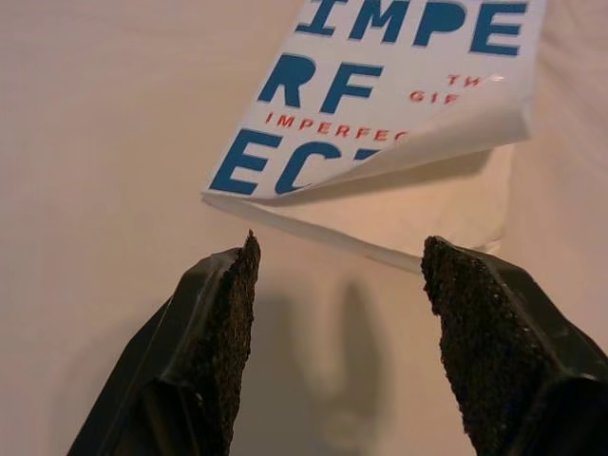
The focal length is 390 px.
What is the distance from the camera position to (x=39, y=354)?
0.130 m

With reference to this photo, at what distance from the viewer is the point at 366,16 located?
0.178 m

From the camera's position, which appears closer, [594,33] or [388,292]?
[388,292]

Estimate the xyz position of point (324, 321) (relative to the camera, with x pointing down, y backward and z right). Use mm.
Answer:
(34, -131, 6)

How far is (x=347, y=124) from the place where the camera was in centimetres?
15.1

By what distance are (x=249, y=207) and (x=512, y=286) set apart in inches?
3.76

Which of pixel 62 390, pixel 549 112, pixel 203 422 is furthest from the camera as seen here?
pixel 549 112

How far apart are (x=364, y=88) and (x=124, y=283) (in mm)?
120

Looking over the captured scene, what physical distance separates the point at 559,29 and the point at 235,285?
192mm

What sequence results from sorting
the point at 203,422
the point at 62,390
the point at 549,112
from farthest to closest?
the point at 549,112 > the point at 62,390 > the point at 203,422

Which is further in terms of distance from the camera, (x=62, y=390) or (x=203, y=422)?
(x=62, y=390)

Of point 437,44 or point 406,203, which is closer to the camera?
point 406,203

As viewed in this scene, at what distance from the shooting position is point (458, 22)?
169 mm

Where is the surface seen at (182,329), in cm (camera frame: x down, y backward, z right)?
(1.8, -6.4, -2.1)

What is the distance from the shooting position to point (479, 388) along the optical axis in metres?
0.073

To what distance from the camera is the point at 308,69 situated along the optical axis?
167 millimetres

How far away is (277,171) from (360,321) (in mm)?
62

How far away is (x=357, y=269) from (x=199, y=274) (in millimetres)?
72

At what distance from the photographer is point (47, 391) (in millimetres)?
125

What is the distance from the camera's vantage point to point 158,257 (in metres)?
0.142

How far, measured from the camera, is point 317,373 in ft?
0.409

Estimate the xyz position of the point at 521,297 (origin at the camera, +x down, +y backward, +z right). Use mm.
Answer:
(14, -68, 38)

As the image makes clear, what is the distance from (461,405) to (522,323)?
3.1cm
